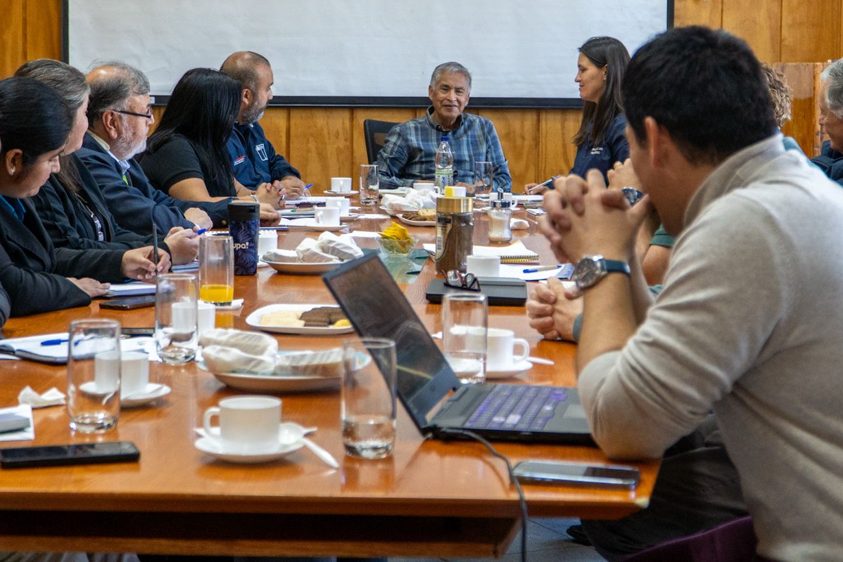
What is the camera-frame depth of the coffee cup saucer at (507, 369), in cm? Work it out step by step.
Edges: (486, 372), (533, 365)
Actual size across the line of sight ≈ 7.4 cm
Apparent size = √((533 − 486)² + (372 − 365)²) = 48 px
Focal length ≈ 1060 px
Depth = focal length × actual size ÷ apparent size = 1060 × 7.4 ÷ 48 = 163.4 cm
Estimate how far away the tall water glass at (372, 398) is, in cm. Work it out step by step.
Edges: (370, 338), (367, 458)
Actual size across the line of sight ≈ 14.3 cm
Apparent size = √((370 − 367)² + (458 − 338)²) = 120 px
Depth = focal length × actual size ÷ apparent size = 1060 × 14.3 ÷ 120 = 126.3 cm
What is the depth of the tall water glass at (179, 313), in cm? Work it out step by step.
Edges: (175, 273), (174, 364)
Actual size across the line of sight ≈ 14.6 cm
Apparent size = √((175 − 174)² + (364 − 273)²) = 91 px
Depth = focal length × actual size ÷ apparent size = 1060 × 14.6 ÷ 91 = 170.1 cm
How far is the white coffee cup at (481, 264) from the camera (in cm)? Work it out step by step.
Edges: (466, 265), (500, 265)
Actual size across the line of sight ≈ 8.0 cm
Apparent size = 500 − 466 = 34 px
Depth = focal length × actual size ÷ apparent size = 1060 × 8.0 ÷ 34 = 249.4 cm
